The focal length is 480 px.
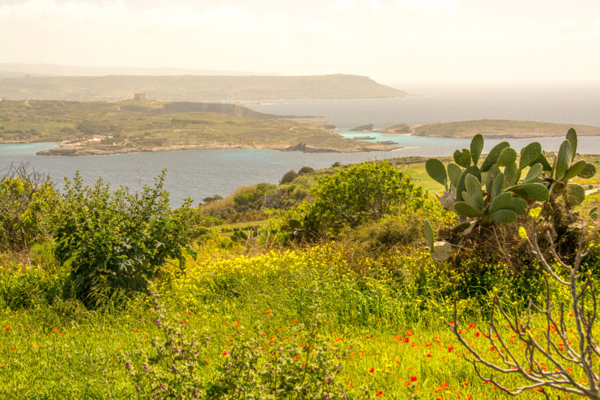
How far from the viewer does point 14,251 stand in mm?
10070

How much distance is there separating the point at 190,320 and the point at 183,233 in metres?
2.08

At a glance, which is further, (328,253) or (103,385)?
(328,253)

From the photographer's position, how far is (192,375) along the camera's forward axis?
275cm

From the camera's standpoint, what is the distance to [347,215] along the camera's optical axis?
9602mm

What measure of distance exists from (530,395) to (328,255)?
3908 millimetres

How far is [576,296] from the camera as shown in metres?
1.85

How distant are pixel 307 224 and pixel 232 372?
729cm

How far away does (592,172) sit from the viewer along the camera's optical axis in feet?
21.9

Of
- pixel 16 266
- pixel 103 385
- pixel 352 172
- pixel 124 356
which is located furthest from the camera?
pixel 352 172

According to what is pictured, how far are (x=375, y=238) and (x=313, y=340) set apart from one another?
431 cm

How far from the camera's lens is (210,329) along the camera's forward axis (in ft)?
15.2

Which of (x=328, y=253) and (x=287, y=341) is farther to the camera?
(x=328, y=253)

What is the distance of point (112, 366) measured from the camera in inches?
150

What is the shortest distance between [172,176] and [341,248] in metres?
66.3

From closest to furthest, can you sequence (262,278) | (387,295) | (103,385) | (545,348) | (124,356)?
1. (124,356)
2. (103,385)
3. (545,348)
4. (387,295)
5. (262,278)

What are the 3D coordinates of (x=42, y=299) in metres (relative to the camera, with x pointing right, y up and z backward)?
(-3.32, -1.28, -6.18)

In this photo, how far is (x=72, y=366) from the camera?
3955 millimetres

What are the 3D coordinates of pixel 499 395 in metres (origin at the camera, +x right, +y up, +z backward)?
(1.37, -1.34, -3.30)

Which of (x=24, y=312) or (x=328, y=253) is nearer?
(x=24, y=312)

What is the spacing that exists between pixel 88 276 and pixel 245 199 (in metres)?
36.8

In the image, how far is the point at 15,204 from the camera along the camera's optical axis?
10945 millimetres

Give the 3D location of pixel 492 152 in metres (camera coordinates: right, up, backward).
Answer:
(2.61, 0.64, -6.52)
